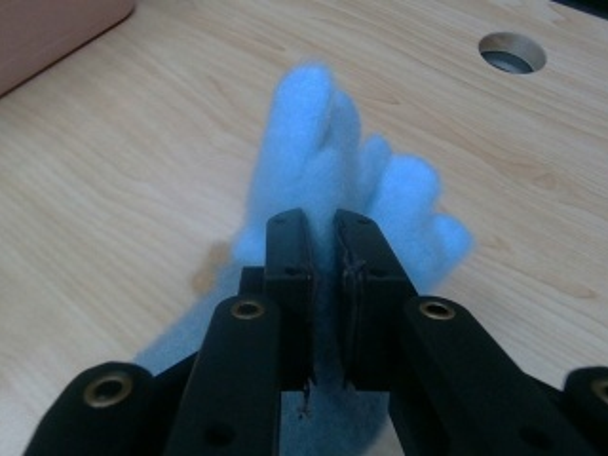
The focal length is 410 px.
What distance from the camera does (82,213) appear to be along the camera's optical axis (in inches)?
9.15

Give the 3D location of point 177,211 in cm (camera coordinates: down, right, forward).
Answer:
(-0.9, -7.4, 23.6)

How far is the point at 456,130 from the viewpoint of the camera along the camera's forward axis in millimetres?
280

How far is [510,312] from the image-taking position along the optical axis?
0.710ft

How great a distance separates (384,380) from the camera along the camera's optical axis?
8.2 cm

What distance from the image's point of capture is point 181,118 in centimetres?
27.4

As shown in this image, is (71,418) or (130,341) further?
(130,341)

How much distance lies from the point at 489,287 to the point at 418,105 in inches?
5.34

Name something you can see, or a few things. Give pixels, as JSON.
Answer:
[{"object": "fluffy blue cloth", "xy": [331, 162]}]

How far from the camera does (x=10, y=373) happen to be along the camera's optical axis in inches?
7.35

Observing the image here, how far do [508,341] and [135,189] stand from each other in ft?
0.719

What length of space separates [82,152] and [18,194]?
0.148 feet

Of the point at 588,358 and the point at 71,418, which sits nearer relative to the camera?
the point at 71,418

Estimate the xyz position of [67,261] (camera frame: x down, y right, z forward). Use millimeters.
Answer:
(18, -129, 217)

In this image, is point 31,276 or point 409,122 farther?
point 409,122

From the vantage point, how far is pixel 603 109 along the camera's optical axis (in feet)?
0.972

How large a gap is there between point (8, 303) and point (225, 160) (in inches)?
5.61

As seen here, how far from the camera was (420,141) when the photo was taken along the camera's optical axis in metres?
0.273
